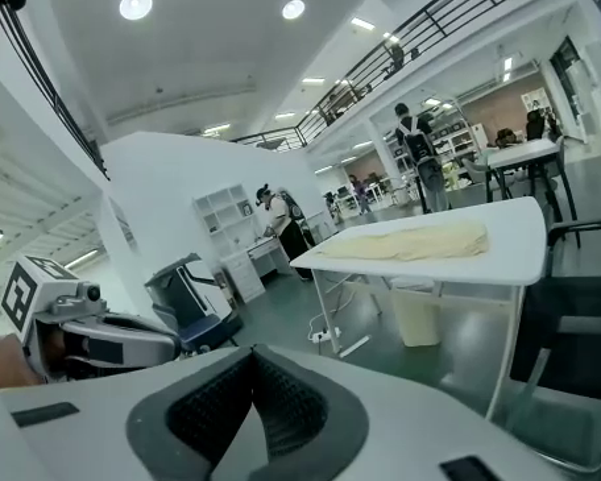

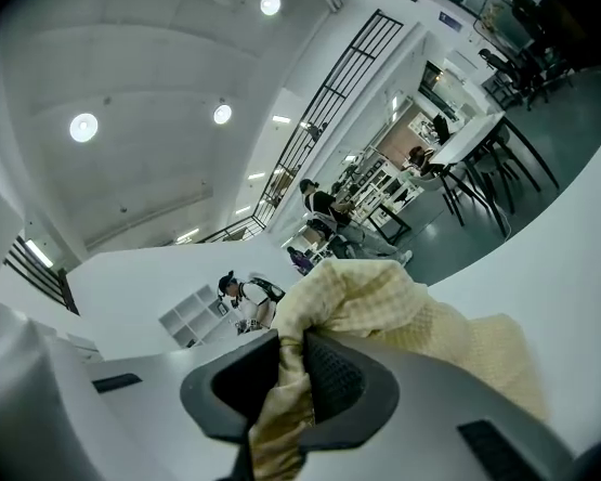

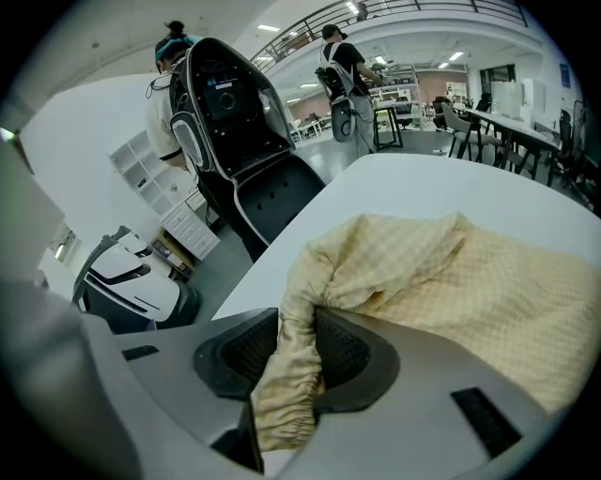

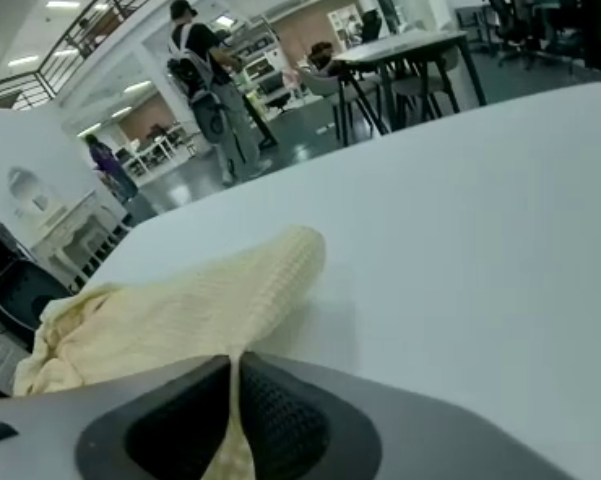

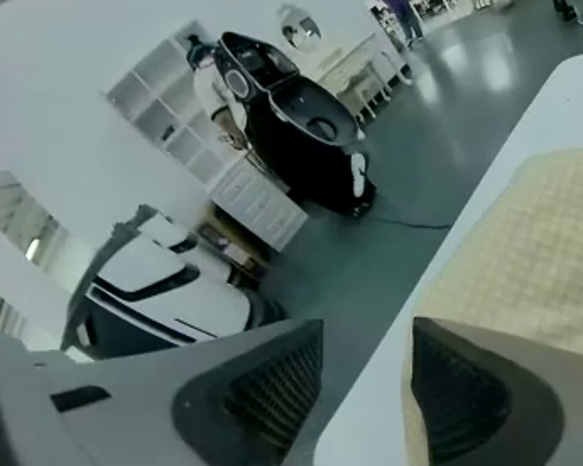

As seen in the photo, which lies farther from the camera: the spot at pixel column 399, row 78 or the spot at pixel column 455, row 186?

spot at pixel column 399, row 78

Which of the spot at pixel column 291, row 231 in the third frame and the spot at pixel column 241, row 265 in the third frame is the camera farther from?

spot at pixel column 241, row 265 in the third frame

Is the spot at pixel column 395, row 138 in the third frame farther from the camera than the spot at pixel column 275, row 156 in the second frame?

No.

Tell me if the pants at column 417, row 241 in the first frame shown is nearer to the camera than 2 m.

Yes.

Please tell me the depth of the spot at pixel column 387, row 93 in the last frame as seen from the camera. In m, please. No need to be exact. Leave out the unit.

2.7

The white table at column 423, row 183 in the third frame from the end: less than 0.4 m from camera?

Yes.

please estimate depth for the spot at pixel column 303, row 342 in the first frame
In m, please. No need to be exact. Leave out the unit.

1.7

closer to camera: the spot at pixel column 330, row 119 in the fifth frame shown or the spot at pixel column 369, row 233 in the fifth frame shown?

spot at pixel column 330, row 119 in the fifth frame shown

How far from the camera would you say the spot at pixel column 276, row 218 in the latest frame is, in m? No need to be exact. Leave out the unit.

2.2

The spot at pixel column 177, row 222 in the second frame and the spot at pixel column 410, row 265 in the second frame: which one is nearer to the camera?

spot at pixel column 410, row 265 in the second frame

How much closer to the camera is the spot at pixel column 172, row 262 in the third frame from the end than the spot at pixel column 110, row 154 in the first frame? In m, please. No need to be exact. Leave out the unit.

1.0

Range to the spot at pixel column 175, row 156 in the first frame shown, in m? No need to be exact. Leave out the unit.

3.1

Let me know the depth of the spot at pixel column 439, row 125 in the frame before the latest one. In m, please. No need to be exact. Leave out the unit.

0.4

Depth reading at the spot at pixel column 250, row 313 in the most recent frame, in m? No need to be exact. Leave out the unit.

1.6

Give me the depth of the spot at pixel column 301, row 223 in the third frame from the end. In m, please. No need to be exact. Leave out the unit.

0.2

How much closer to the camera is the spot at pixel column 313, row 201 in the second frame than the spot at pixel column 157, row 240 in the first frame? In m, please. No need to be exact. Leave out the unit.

0.8

